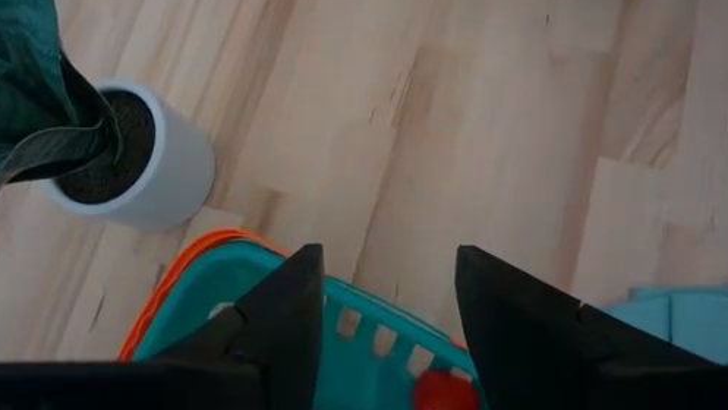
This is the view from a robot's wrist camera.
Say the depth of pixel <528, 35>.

About 354 millimetres

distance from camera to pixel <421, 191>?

About 340 millimetres

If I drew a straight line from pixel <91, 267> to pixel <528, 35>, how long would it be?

About 381 millimetres

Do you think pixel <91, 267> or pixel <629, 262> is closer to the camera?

Pixel <629, 262>

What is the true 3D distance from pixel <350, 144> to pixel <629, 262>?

About 204 millimetres

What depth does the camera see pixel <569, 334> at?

About 66 millimetres

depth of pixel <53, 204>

About 383 millimetres

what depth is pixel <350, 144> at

About 356 millimetres

